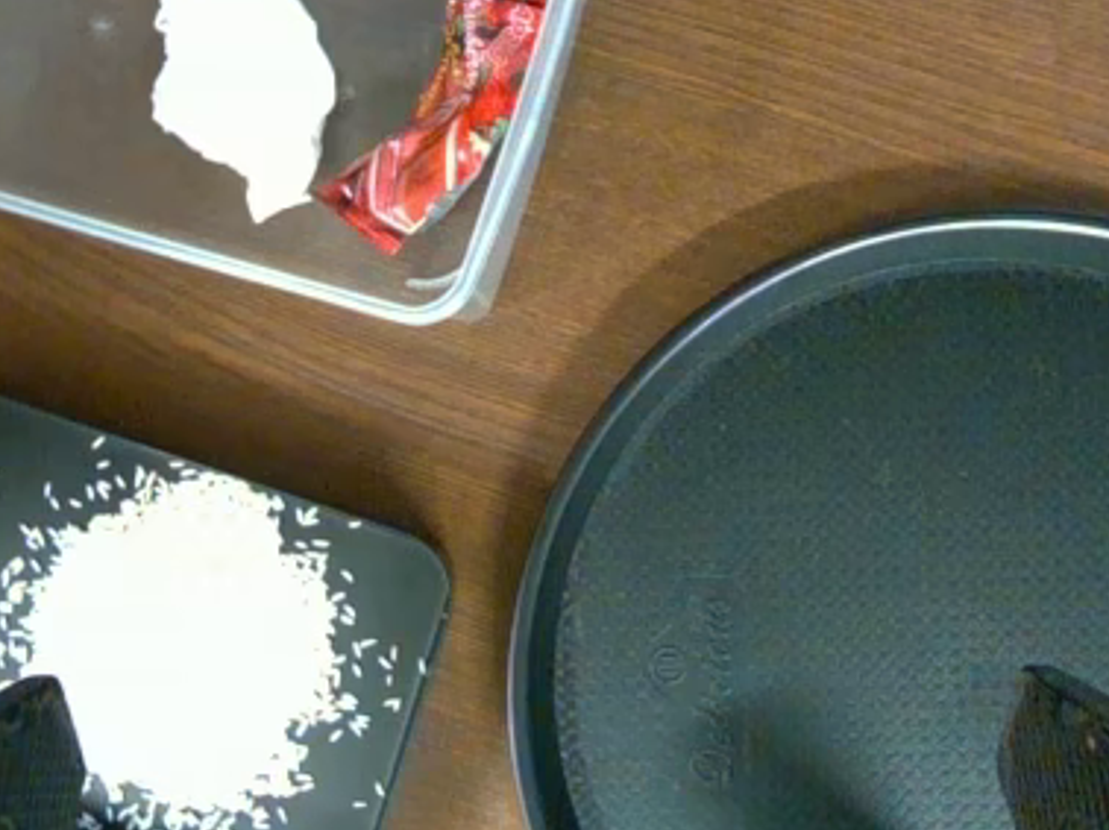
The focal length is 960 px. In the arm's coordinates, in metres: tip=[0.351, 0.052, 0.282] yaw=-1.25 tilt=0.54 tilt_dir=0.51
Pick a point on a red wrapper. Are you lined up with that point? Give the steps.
Red wrapper: at (406, 180)
Where the gripper would land: (631, 527)
Error right in the image ≈ -0.087 m
Error up in the image ≈ 0.135 m
Image right, in the arm's axes = (cos(yaw), sin(yaw)) = (cos(-1.25), sin(-1.25)) = (0.315, -0.949)
Image up, in the arm's axes = (-sin(yaw), cos(yaw)) = (0.949, 0.315)
Move = error right * image right + error up * image up = -0.087 * (0.315, -0.949) + 0.135 * (0.949, 0.315) = (0.101, 0.125) m
Target = tip + move = (0.351, 0.052) + (0.101, 0.125) = (0.452, 0.177) m
Length of the move = sqrt(0.101^2 + 0.125^2) = 0.161 m
Lined up (within 0.02 m)? 0.161 >= 0.02, so no
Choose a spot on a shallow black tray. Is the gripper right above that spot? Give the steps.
Shallow black tray: at (913, 473)
Where the gripper would land: (631, 527)
Error right in the image ≈ 0.110 m
Error up in the image ≈ 0.021 m
Image right, in the arm's axes = (cos(yaw), sin(yaw)) = (cos(-1.25), sin(-1.25)) = (0.315, -0.949)
Image up, in the arm's axes = (-sin(yaw), cos(yaw)) = (0.949, 0.315)
Move = error right * image right + error up * image up = 0.110 * (0.315, -0.949) + 0.021 * (0.949, 0.315) = (0.055, -0.098) m
Target = tip + move = (0.351, 0.052) + (0.055, -0.098) = (0.406, -0.046) m
Length of the move = sqrt(0.055^2 + (-0.098)^2) = 0.112 m
Lined up (within 0.02 m)? 0.112 >= 0.02, so no
